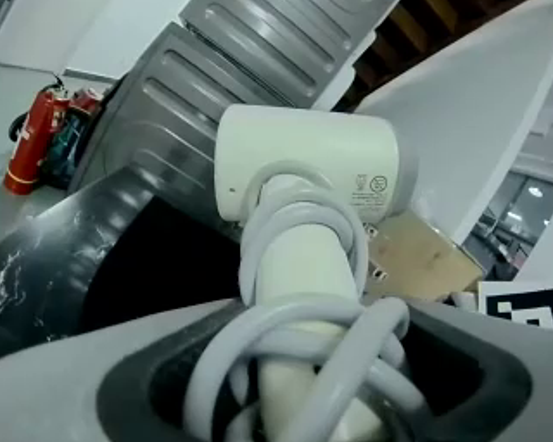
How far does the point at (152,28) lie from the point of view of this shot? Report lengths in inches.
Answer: 112.3 inches
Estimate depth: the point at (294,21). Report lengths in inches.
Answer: 23.9 inches
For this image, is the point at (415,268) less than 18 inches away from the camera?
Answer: no
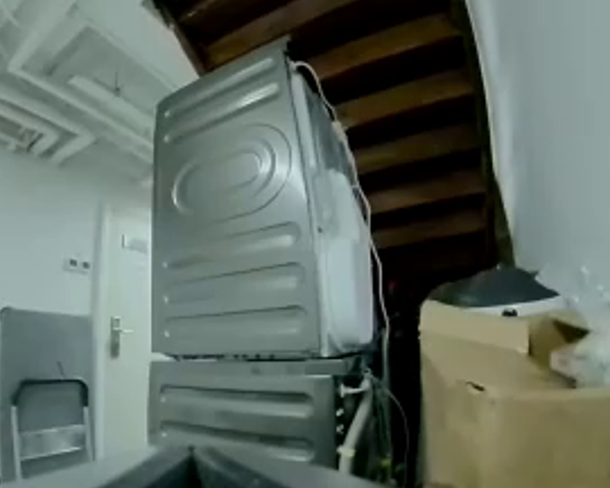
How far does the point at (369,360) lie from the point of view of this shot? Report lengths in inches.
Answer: 32.8 inches
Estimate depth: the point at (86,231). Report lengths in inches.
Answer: 87.2 inches
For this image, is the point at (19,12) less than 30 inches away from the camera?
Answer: no
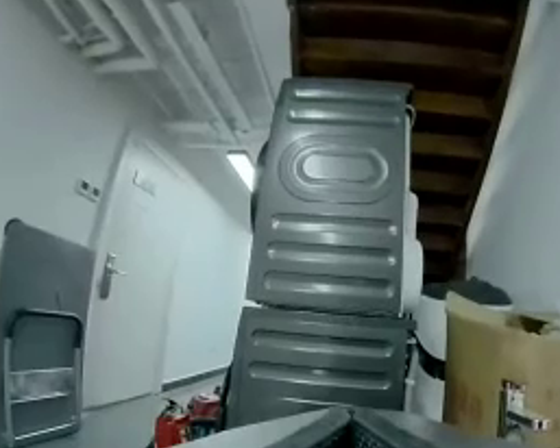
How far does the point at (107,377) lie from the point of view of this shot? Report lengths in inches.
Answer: 90.3 inches
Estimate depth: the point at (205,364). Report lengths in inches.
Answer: 150.9 inches
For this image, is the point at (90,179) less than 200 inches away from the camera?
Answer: yes
